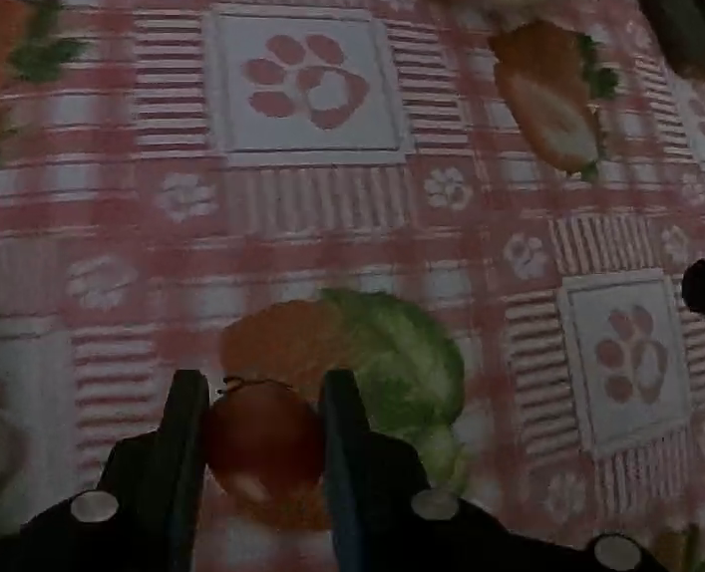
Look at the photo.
<question>What is the distance between pixel 443,334 and the small red tomato at 263,441, measured point to point?
1: 8.0 centimetres 2: 11.6 centimetres</question>
<answer>2</answer>
<question>Which one is closer up, the small red tomato at 263,441 or pixel 357,47?
1: the small red tomato at 263,441 2: pixel 357,47</question>
<answer>1</answer>
<question>What depth does the camera see pixel 275,413 at?
1: 2.9 centimetres 2: 5.7 centimetres 3: 11.0 centimetres 4: 1.5 centimetres</question>
<answer>3</answer>
<question>Quick one: depth of pixel 379,176?
1: 45.1 centimetres 2: 22.0 centimetres 3: 64.7 centimetres 4: 31.5 centimetres</question>
<answer>2</answer>
<question>From the camera, how far is pixel 443,334?
1: 68.7 centimetres 2: 21.2 centimetres 3: 38.2 centimetres</question>
<answer>2</answer>
<question>Could you estimate how far pixel 265,41 is from the camera?
1: 21.9 centimetres 2: 12.8 centimetres</question>
<answer>1</answer>
